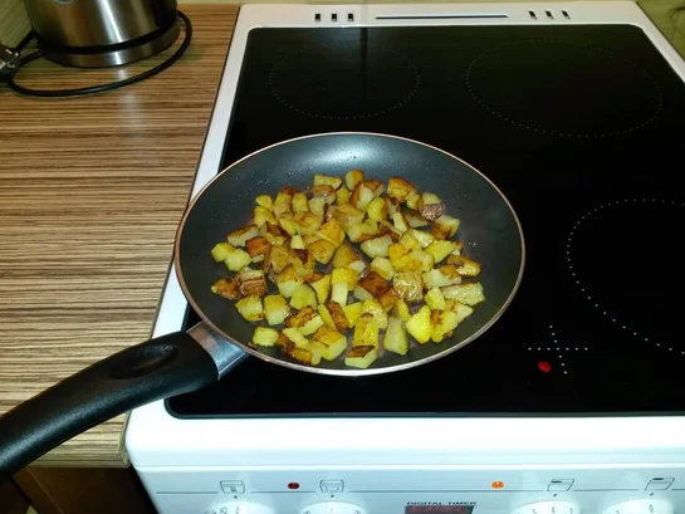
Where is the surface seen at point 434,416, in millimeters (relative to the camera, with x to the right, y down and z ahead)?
(69, 119, 444)

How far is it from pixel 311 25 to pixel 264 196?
0.40 metres

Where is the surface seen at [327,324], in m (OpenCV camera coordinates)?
(-0.01, 0.06, 0.53)

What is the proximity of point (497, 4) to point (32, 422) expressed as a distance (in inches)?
35.0

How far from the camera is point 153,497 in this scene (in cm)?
48

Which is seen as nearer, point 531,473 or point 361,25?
point 531,473

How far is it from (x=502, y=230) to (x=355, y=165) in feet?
0.64

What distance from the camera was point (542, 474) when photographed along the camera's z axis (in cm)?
45

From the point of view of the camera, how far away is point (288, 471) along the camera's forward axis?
45 centimetres

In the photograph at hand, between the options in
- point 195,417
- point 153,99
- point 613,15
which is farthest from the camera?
point 613,15

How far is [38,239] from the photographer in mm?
591

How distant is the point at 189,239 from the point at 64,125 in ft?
0.96

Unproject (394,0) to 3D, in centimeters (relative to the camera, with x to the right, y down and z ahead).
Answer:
(8, -42, 97)

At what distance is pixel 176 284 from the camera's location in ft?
1.77

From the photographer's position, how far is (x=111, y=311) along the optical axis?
0.52 m

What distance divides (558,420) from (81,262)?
17.5 inches

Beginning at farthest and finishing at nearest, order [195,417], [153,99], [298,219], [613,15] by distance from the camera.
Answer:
1. [613,15]
2. [153,99]
3. [298,219]
4. [195,417]

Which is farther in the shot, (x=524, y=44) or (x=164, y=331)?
(x=524, y=44)

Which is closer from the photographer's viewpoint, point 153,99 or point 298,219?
point 298,219

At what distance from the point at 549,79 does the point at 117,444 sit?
69 cm

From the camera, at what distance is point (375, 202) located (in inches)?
24.7

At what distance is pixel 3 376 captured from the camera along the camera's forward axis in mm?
473

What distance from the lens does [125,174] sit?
2.18 feet
